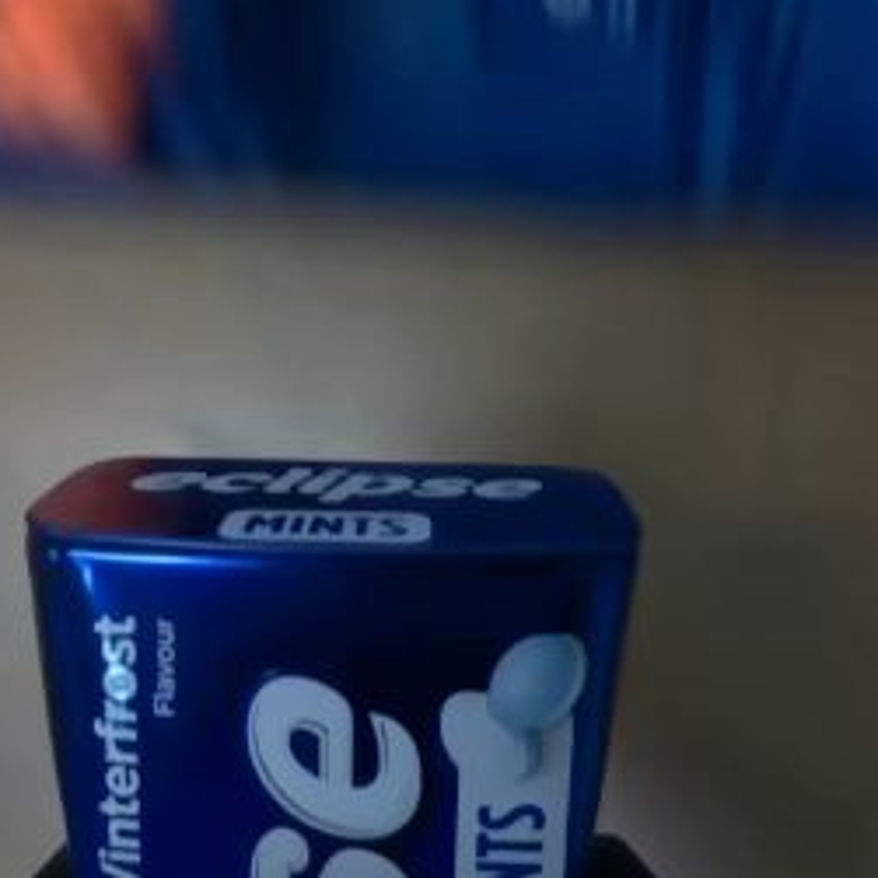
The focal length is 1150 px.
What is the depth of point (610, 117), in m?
0.23
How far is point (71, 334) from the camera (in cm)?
24.8
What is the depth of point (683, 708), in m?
0.24
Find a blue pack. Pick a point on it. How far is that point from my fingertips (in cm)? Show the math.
Where the fingertips would meet: at (371, 842), depth ≈ 9.9 cm
Blue pack: at (330, 631), depth ≈ 6.8 cm
Forward = object depth − fingertip depth = 6.8 − 9.9 = -3.1 cm
Right of the fingertips ≈ -0.3 cm
Down from the fingertips ≈ -2.2 cm
Straight-line distance = √(forward² + right² + down²) = √((-3.1)² + (-0.3)² + (-2.2)²) = 3.8 cm
